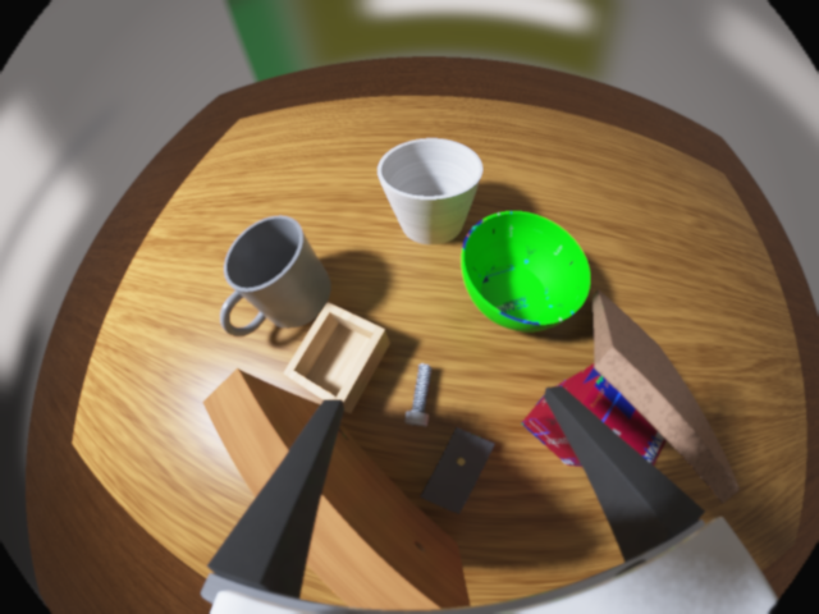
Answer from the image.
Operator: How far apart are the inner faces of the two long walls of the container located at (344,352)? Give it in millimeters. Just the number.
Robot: 47
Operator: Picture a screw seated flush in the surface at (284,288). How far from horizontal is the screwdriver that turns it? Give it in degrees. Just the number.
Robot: 0
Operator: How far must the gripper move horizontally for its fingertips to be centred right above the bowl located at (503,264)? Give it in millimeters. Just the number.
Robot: 145
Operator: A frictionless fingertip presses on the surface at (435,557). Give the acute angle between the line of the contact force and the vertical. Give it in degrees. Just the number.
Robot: 90
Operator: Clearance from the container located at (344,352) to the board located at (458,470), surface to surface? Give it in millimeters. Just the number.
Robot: 87
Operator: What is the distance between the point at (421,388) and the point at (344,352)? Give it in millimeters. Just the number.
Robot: 79
